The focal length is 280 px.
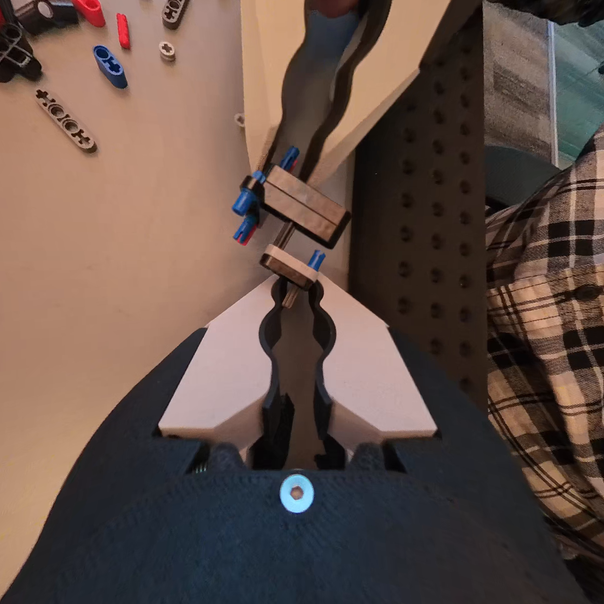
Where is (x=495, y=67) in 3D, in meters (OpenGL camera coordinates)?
(0.998, 1.205, -1.432)

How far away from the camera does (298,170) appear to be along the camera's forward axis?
0.167 m

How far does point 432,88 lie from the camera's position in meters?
0.184

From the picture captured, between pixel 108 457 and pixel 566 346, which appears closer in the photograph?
pixel 108 457

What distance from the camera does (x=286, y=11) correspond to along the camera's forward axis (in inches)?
3.40

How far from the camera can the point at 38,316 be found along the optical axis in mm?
116

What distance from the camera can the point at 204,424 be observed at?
64 mm

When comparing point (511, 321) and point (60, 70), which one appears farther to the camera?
point (511, 321)

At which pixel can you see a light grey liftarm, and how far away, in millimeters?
(289, 266), 107 millimeters

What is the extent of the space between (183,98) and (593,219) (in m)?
0.259

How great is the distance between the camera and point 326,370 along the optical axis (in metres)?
0.079

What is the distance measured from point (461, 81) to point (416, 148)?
0.073 meters

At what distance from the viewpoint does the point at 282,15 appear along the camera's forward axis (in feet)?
0.285

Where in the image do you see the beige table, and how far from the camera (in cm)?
(112, 258), 12.8 cm

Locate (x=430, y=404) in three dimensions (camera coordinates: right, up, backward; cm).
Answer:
(3.2, -2.6, -6.9)

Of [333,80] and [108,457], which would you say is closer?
[108,457]

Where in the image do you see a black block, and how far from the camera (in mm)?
(304, 209), 112 mm

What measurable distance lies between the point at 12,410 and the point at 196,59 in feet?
0.628

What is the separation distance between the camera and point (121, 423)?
64 mm

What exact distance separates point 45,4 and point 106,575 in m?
0.211
